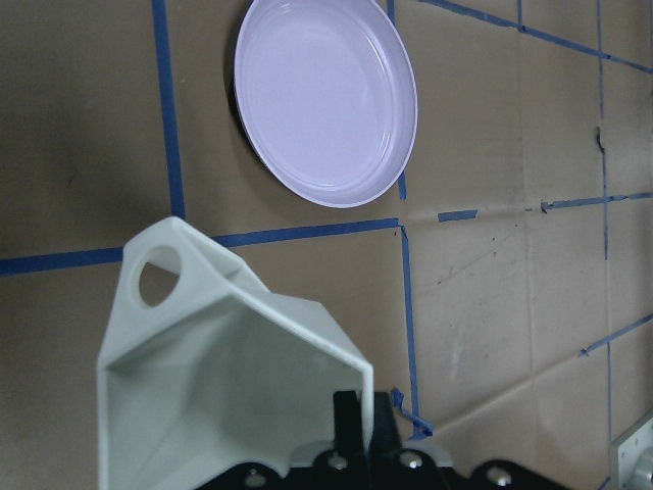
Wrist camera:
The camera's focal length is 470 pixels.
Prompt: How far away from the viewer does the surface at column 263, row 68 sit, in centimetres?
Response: 38.6

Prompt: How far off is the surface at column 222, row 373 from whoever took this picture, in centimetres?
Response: 19.9

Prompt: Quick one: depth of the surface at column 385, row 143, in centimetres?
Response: 46.8

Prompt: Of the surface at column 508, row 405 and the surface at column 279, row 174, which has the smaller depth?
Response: surface at column 279, row 174

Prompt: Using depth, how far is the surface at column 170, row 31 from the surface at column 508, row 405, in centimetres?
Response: 58.6

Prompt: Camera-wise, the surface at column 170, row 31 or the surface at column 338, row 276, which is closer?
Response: surface at column 170, row 31

